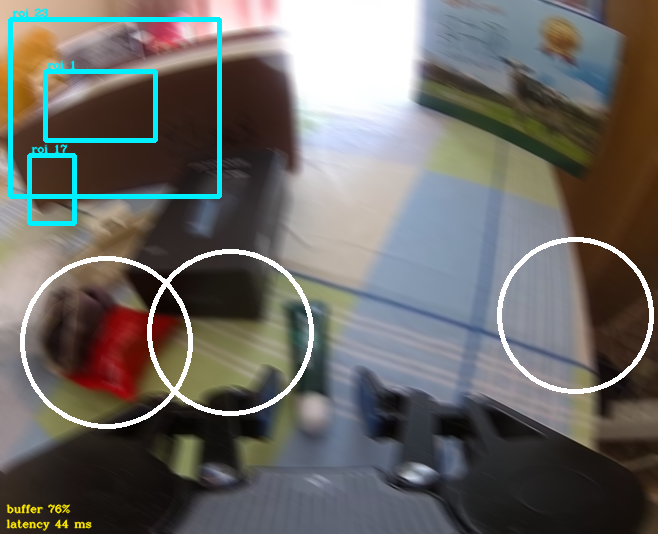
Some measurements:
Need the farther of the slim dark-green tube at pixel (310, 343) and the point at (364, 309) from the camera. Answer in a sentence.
The farther one is the point at (364, 309).
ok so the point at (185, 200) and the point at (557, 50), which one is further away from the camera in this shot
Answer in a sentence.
The point at (557, 50) is the farther one.
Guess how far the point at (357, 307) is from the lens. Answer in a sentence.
It's about 20.4 centimeters away.
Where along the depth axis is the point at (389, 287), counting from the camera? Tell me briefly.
21.3 centimeters, roughly.
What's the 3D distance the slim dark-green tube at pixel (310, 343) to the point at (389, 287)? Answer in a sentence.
I get 6.8 centimeters.
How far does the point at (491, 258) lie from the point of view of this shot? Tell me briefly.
Looks like 23.1 centimeters.
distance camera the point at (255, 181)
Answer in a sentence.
It's 22.4 centimeters away.
